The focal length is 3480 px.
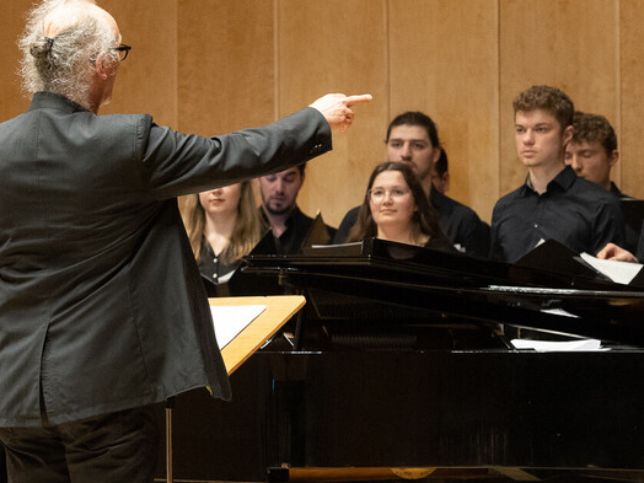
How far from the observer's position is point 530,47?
12.0 metres

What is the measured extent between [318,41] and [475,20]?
31.6 inches

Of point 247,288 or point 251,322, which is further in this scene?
point 247,288

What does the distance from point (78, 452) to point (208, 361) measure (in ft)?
0.85

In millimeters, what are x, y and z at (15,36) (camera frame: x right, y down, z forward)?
(-1230, -824, 13933)

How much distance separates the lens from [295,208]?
11343 mm

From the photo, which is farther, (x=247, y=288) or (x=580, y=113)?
(x=580, y=113)

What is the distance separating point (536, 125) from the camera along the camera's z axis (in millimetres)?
10665

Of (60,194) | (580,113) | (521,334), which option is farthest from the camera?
(580,113)

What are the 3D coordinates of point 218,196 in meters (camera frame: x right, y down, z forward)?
(-0.31, -0.13, 10.28)

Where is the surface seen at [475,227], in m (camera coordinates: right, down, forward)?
(0.48, -0.04, 10.87)

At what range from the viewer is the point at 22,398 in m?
5.60

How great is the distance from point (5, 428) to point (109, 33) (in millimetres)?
683

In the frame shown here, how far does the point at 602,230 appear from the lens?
10.5 m

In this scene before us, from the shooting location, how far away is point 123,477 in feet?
18.2

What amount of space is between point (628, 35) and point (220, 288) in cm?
318

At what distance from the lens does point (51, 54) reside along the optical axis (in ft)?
18.8

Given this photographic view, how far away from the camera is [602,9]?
11.8 metres

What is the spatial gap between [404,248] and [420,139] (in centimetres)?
459

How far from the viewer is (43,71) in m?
5.76

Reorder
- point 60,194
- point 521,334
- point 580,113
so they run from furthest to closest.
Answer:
point 580,113, point 521,334, point 60,194

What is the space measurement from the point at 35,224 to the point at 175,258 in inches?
9.5

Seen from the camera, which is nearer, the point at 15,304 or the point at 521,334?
the point at 15,304
